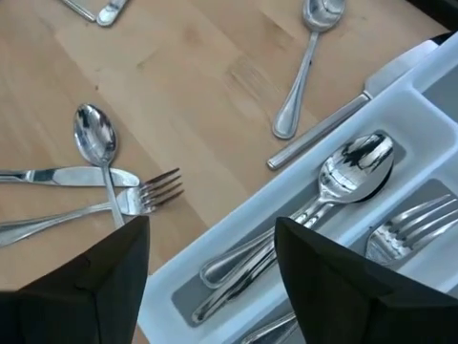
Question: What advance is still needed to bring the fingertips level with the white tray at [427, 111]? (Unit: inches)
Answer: Around 5.3 in

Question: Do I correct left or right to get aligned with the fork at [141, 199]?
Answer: Left

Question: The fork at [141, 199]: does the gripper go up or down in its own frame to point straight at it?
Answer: Down

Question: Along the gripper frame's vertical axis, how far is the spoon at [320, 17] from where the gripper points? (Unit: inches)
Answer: Up 3.7 in

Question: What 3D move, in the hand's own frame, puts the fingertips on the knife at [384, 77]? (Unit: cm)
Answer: Right 17.5 cm, up 3.9 cm, forward 20.3 cm

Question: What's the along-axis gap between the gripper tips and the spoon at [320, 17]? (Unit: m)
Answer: Around 0.239 m

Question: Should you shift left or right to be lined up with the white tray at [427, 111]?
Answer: Right

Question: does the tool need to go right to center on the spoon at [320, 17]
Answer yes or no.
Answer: Yes

